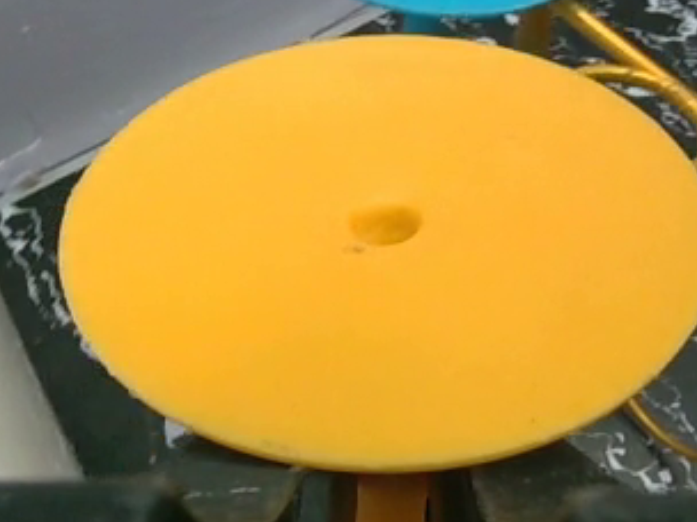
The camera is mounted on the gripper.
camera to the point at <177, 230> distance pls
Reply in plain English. 10.4 centimetres or so.
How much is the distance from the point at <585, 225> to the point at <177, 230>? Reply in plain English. It's about 4.6 centimetres.
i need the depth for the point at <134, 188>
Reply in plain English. I'd estimate 11.0 centimetres.
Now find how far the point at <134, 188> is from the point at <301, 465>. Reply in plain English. I get 4.2 centimetres.
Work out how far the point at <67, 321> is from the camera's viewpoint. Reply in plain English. About 53.8 centimetres.
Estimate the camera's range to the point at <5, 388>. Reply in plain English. Close to 32.8 centimetres.
